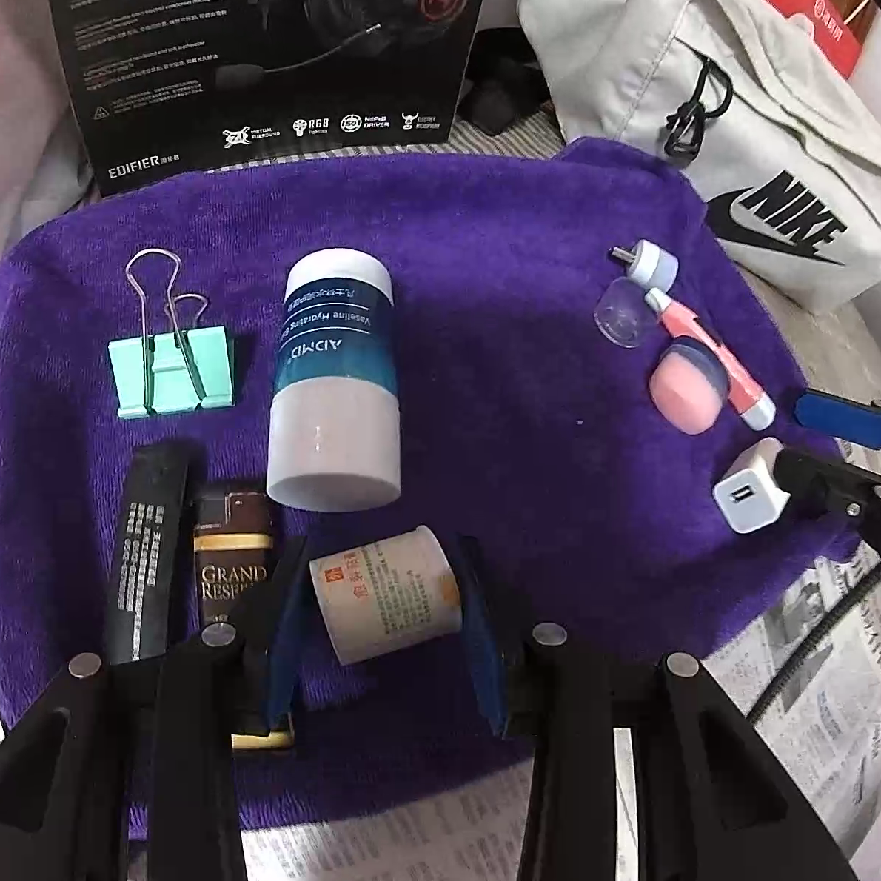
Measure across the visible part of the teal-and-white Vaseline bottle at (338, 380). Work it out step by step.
True size ≈ 3.4 cm
Opposite edges: (274, 380), (397, 380)
Size in pixels = 397 - 274 = 123 px
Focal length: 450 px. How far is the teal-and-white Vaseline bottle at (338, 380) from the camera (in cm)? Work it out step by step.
Depth = focal length × true size / size in pixels = 450 × 3.4 / 123 = 12.4 cm
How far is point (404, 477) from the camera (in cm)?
14.3
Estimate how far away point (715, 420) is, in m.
0.169
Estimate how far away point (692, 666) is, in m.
0.062
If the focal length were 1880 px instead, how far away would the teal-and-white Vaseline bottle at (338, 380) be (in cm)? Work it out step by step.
Depth = focal length × true size / size in pixels = 1880 × 3.4 / 123 = 52.0 cm
